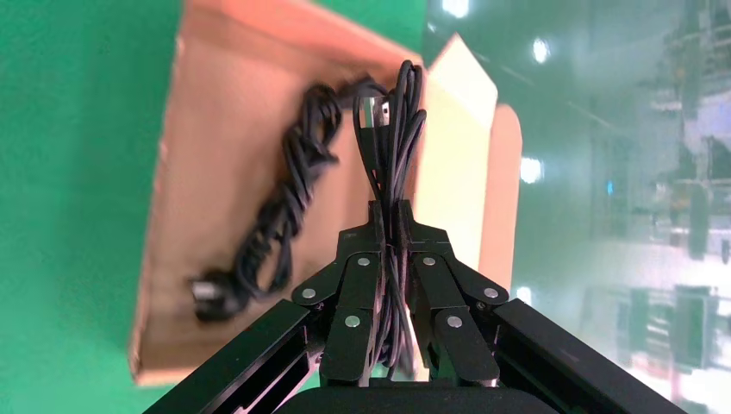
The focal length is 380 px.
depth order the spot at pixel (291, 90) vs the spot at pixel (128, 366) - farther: The spot at pixel (291, 90).
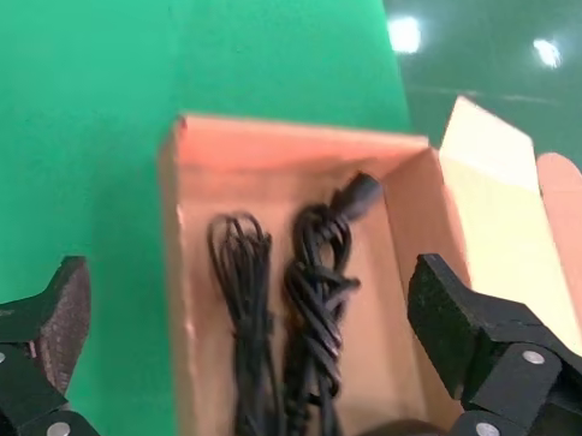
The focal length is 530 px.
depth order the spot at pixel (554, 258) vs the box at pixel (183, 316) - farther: The spot at pixel (554, 258).
